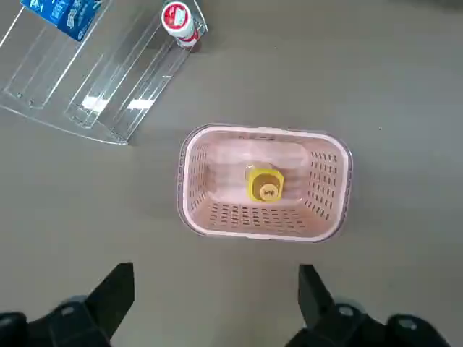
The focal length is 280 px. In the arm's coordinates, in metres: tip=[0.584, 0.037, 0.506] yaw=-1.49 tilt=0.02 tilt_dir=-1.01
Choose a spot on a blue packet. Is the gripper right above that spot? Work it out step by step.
Blue packet: at (71, 16)
Going straight down, the gripper lands at: (229, 173)
Gap right in the image ≈ -0.213 m
Gap up in the image ≈ 0.244 m
Image right, in the arm's axes = (cos(yaw), sin(yaw)) = (cos(-1.49), sin(-1.49)) = (0.081, -0.997)
Image up, in the arm's axes = (-sin(yaw), cos(yaw)) = (0.997, 0.081)
Move = gap right × image right + gap up × image up = -0.213 × (0.081, -0.997) + 0.244 × (0.997, 0.081) = (0.226, 0.232) m
Goal = tip + move = (0.584, 0.037) + (0.226, 0.232) = (0.810, 0.269) m
Length of the move = √(0.226² + 0.232²) = 0.324 m
Lined up (within 0.02 m)? 0.324 ≥ 0.02, so no
